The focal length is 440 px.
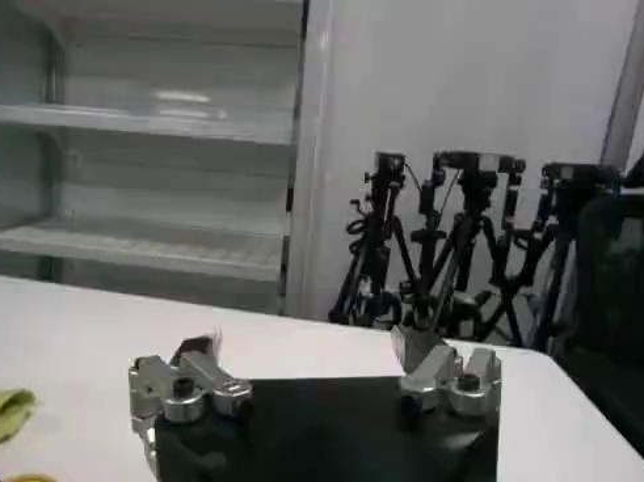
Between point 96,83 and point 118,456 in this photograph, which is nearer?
point 118,456

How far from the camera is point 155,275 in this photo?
1577mm

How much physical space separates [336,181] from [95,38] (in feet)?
3.223

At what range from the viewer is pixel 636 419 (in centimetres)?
63.6

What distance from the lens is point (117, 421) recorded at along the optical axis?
1.311ft

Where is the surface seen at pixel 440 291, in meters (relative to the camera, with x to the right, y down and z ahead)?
(0.340, 0.147, 1.271)

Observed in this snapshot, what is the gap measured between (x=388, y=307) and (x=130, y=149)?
1.051 m

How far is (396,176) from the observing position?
112.8 centimetres

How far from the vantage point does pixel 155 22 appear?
1368 mm

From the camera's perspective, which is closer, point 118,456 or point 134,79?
point 118,456

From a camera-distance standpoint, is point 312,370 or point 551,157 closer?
point 312,370

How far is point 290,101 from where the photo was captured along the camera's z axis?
1.474m

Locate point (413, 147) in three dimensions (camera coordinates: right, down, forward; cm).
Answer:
(33.8, -34.6, 163.5)

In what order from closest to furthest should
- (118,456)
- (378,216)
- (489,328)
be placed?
(118,456) → (378,216) → (489,328)

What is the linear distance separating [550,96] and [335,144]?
0.783 m

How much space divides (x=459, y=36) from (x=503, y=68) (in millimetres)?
193

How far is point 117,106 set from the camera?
1512 mm

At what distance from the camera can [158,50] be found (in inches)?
57.95

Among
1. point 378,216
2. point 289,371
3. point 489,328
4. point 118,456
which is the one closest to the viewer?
point 118,456

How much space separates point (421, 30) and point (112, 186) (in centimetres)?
124.3

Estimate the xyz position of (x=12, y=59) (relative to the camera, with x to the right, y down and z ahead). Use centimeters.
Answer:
(-96.2, -56.4, 130.1)

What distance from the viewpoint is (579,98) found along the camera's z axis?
1584 millimetres

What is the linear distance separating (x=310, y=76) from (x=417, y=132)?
17.91 inches
